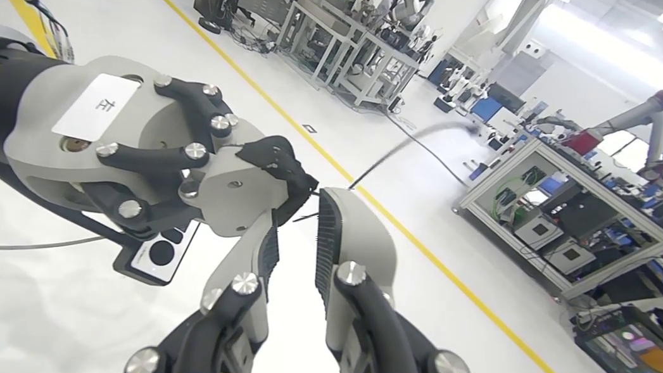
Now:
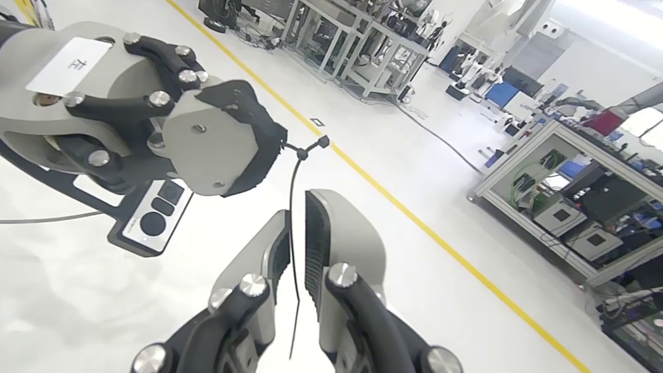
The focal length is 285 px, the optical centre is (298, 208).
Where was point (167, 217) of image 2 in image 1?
[176, 245]
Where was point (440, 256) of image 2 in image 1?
[425, 266]
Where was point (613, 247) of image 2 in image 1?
[587, 262]
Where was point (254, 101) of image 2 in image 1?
[292, 158]
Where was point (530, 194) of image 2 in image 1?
[512, 208]
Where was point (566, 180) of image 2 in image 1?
[545, 196]
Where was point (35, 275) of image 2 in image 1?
[28, 297]
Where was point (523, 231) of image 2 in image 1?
[503, 243]
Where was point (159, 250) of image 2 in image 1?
[167, 280]
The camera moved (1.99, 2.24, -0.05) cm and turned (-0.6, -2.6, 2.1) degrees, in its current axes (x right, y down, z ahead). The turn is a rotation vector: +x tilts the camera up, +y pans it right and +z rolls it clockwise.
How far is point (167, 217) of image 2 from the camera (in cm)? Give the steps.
Match in image 1: (176, 245)
Lens distortion: small
Without the rotation = (176, 245) rotated by (0.6, 2.6, -2.1) degrees = (193, 245)
Disparity in y = 245 - 217 = 28 px
Pixels from centre = 245 - 208 = 37 px
Depth = (focal length × move down - pixels from centre × move ahead) / disparity = (285 × 2.24 - 37 × (-0.05)) / 28 = (638.4 - (-1.85)) / 28 = 640.25 / 28 = 22.9 cm
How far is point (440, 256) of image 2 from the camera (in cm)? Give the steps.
Match in image 1: (425, 266)
Lens distortion: small
Without the rotation = (425, 266) rotated by (0.6, 2.6, -2.1) degrees = (443, 259)
Disparity in x = 443 - 440 = 3 px, too small to triangulate
Depth ≈ 191.4 cm
